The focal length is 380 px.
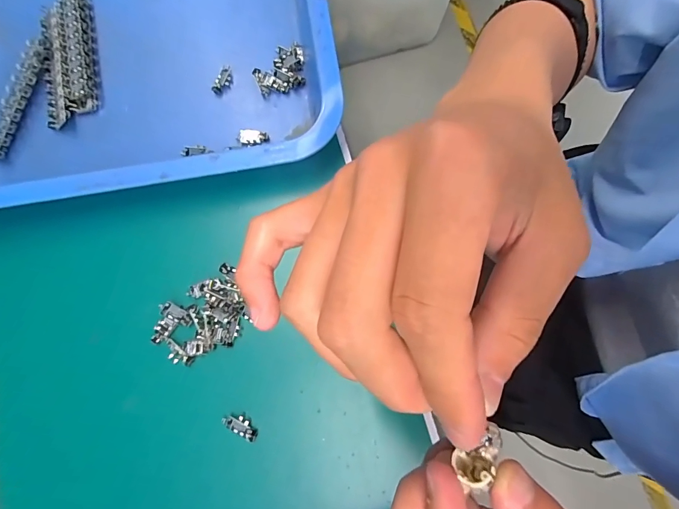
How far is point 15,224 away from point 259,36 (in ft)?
0.84

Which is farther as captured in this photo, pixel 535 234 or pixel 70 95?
pixel 70 95

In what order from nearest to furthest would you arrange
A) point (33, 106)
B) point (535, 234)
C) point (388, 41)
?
point (535, 234) < point (33, 106) < point (388, 41)

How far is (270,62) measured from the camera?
0.32 meters

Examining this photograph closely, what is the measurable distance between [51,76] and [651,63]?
0.47 m

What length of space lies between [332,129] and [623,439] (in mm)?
374

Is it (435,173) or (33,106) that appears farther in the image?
(33,106)

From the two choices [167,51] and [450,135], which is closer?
[450,135]

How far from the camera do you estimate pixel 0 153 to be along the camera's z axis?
1.068ft

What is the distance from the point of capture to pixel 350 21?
0.99m

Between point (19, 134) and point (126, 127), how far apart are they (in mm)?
91

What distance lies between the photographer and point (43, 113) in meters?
0.33

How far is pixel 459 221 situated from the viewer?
0.302ft

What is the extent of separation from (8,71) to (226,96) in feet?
0.61

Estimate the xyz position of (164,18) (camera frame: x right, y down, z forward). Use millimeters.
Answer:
(-155, -209, 334)

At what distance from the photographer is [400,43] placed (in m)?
1.11

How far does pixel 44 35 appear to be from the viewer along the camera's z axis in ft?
1.08

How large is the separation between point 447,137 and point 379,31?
3.689 ft

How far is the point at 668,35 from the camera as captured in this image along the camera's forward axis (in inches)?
8.61

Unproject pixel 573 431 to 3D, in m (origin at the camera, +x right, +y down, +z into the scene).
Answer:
(0.261, 0.196, 0.416)

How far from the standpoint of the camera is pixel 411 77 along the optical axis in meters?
1.11

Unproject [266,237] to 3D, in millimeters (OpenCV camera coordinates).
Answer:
(-26, -7, 140)

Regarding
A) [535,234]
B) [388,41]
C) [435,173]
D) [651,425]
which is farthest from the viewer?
[388,41]
